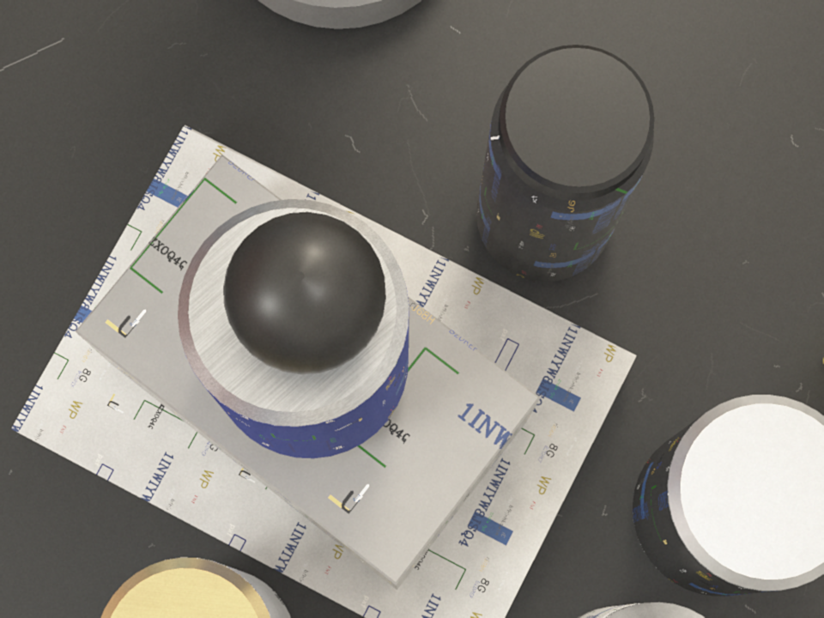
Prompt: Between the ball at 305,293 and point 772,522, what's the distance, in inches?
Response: 9.3 in

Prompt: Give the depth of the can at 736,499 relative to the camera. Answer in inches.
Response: 24.8 in

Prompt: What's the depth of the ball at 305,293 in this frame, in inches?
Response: 19.1 in

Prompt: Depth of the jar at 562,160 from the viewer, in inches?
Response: 24.0 in

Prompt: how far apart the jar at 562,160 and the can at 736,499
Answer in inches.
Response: 5.6 in

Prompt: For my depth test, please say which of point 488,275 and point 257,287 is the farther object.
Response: point 488,275

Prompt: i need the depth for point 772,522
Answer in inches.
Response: 24.8 in

